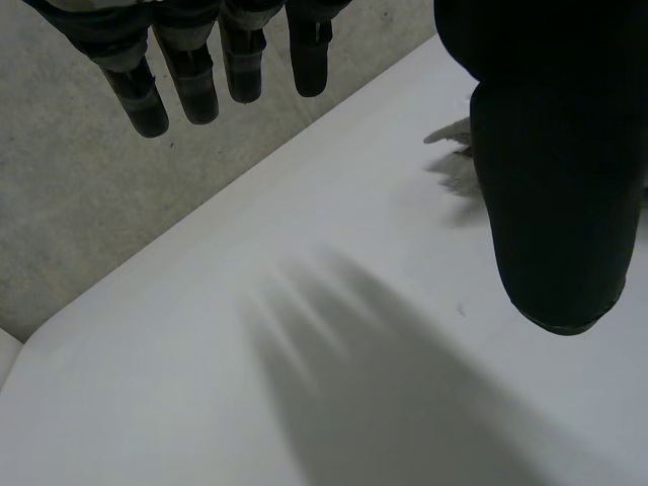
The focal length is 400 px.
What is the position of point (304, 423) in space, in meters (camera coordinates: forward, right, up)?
(0.199, -0.010, -0.089)

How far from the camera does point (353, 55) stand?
0.68 m

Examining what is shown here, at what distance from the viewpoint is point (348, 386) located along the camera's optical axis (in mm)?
203

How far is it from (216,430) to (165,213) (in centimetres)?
47.0

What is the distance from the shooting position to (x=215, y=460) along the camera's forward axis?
0.21 meters

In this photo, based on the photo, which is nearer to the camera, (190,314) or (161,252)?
(190,314)

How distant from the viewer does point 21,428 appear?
0.37m

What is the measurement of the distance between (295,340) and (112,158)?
0.47 m

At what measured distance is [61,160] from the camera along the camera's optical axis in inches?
21.64

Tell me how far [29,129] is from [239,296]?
423mm

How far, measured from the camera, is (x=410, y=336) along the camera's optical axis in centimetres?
20.6

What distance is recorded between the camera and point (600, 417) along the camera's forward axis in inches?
5.41

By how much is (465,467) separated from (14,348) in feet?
2.11

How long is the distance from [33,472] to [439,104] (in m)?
0.51

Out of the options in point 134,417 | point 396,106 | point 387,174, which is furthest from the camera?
point 396,106

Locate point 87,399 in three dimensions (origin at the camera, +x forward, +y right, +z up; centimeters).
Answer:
(34.1, -20.5, -13.3)

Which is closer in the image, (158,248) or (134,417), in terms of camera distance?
(134,417)

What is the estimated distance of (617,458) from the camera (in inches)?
5.01

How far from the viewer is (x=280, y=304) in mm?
292

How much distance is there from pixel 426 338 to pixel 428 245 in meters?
0.07

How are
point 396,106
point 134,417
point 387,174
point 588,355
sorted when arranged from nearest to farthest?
point 588,355, point 134,417, point 387,174, point 396,106

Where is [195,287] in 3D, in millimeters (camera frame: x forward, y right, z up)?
(395, -128, -40)

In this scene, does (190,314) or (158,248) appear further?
(158,248)
